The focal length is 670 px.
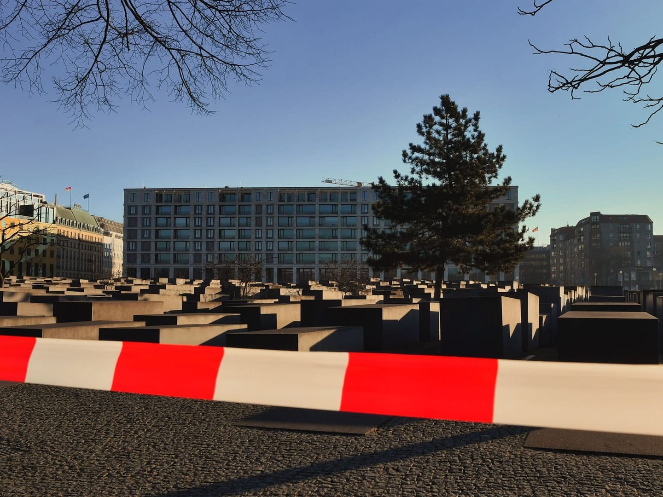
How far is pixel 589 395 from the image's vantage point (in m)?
2.71

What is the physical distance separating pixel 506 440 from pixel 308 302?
338 inches

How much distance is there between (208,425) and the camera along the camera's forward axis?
226 inches

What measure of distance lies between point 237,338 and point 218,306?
812 centimetres

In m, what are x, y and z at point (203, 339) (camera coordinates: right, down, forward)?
(-1.85, 1.31, 9.60)

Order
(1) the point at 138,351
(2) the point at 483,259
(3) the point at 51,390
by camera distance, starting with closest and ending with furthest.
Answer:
(1) the point at 138,351, (3) the point at 51,390, (2) the point at 483,259

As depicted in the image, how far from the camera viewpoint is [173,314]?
11.8 metres

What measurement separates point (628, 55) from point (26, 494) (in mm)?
7616

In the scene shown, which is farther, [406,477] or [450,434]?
[450,434]

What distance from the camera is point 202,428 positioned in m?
5.64

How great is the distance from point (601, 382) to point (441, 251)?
3688 cm

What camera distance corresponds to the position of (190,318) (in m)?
11.4

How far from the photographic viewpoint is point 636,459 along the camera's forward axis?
15.8 ft

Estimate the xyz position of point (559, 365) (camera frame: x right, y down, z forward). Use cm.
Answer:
(91, 47, 276)

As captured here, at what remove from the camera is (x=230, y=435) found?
539 cm

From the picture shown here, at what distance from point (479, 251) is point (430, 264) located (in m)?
2.90

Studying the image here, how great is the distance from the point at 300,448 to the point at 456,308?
6.60 meters

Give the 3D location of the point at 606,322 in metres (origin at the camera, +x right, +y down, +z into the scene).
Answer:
(3.48, 0.94, 8.74)

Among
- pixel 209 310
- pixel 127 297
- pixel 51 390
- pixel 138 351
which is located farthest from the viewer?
pixel 127 297

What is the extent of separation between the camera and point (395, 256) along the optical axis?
40330 mm

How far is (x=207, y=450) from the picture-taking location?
4.88 metres

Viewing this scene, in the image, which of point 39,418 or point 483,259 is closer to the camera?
point 39,418

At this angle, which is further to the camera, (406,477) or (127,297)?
(127,297)
